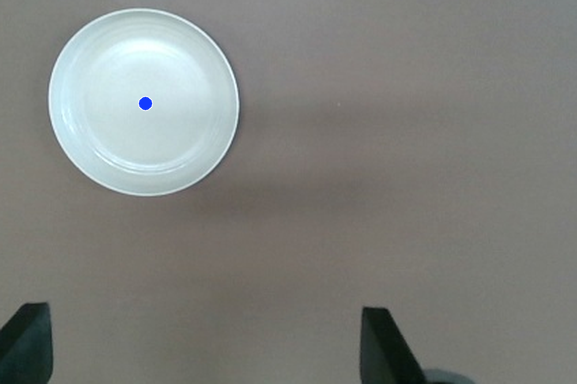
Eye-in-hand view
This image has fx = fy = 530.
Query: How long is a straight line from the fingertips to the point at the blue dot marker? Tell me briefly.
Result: 16.8 in.
